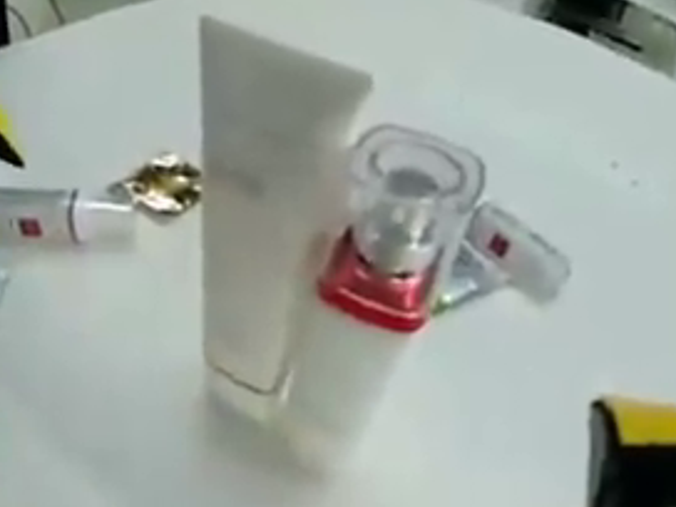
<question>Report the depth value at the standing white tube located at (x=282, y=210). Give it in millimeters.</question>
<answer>163 mm or so.</answer>
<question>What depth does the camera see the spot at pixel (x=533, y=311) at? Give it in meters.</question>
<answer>That's 0.342 m.</answer>
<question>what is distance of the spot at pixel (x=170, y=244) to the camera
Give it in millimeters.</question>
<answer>Its depth is about 332 mm.</answer>
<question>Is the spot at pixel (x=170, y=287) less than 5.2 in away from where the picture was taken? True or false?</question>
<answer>False</answer>
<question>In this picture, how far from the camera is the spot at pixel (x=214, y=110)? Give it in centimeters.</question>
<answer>Approximately 15.4 cm.</answer>
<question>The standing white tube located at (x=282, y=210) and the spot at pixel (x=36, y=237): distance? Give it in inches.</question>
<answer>Looks like 8.9 in.</answer>
